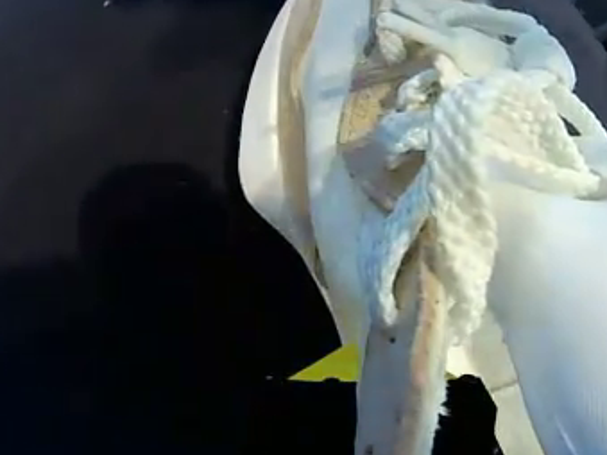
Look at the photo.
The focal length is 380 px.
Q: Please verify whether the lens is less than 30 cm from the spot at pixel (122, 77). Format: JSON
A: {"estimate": true}
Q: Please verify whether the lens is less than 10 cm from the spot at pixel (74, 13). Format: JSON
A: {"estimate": false}
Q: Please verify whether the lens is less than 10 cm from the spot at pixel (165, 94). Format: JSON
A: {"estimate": false}
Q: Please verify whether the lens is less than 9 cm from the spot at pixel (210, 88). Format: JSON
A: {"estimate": false}
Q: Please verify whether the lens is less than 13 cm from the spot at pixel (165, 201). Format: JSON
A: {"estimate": false}
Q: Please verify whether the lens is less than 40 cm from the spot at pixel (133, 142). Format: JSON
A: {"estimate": true}
